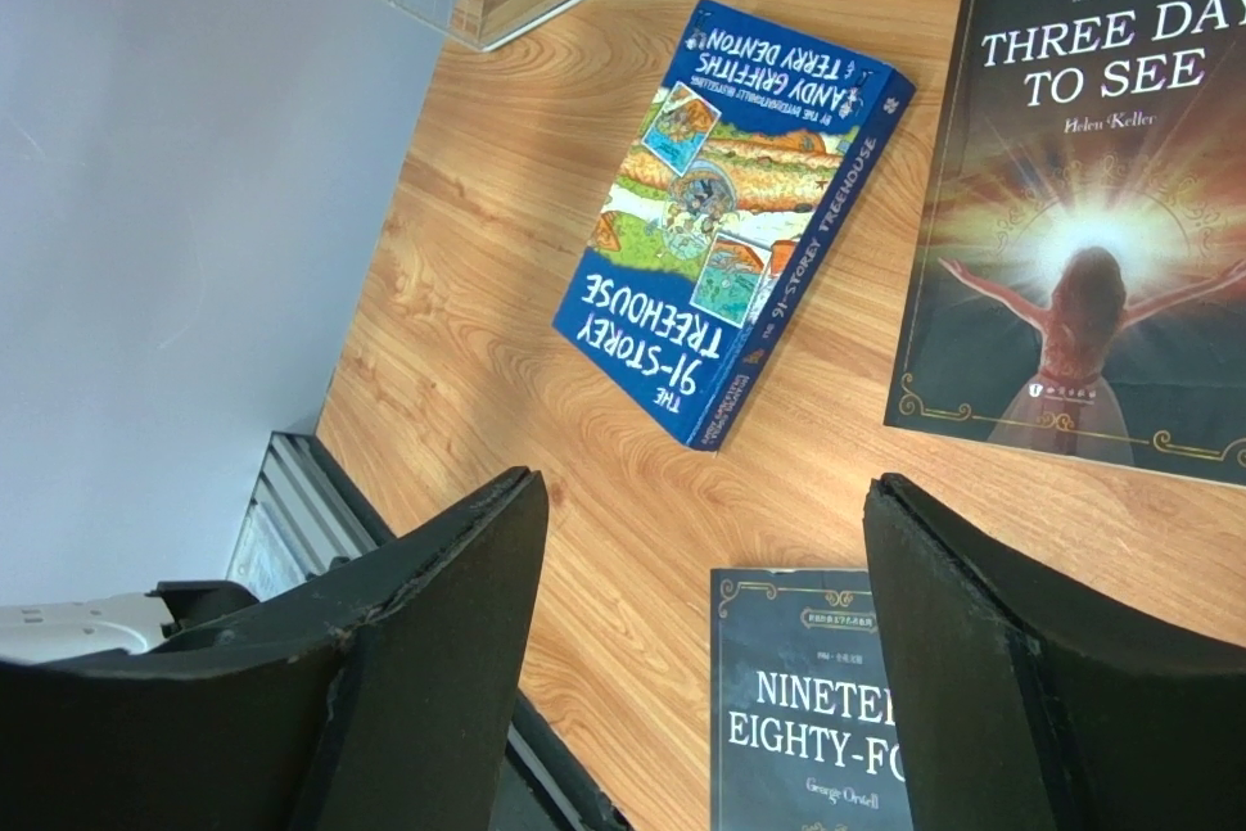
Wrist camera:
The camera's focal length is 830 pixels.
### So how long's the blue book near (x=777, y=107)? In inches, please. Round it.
8

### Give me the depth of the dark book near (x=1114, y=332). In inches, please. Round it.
11

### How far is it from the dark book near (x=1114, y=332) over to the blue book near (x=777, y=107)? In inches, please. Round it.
7

